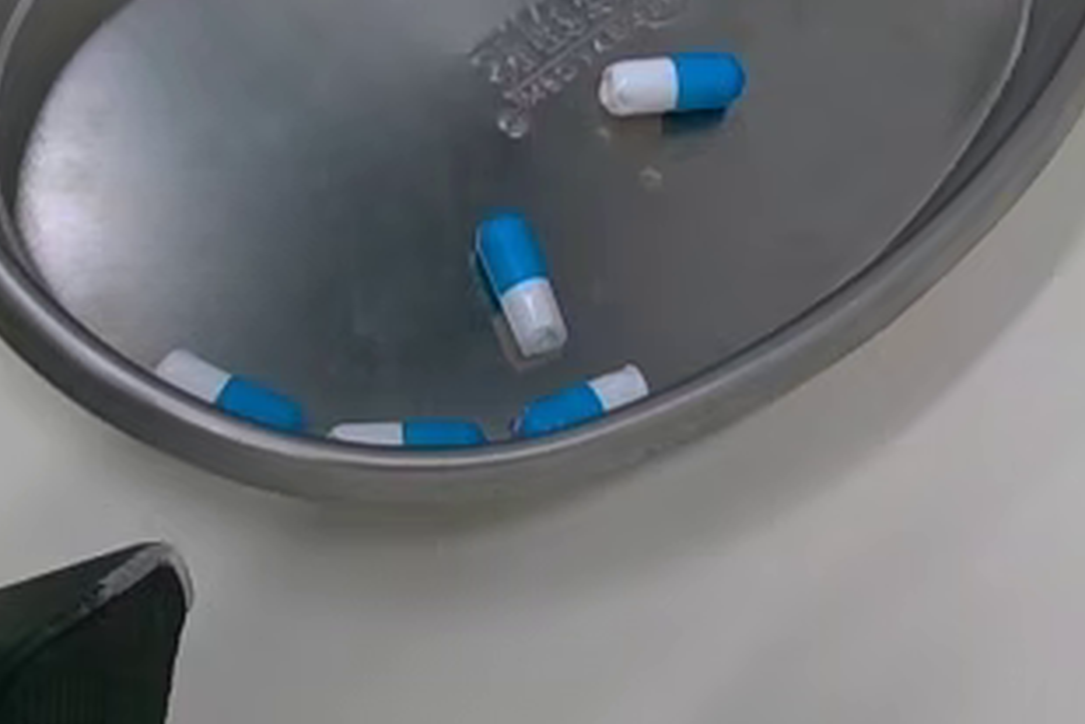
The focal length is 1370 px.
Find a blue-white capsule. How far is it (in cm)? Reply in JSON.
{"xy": [687, 82], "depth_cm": 18.6}
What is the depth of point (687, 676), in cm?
16.8
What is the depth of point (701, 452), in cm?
17.7
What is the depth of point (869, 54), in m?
0.19
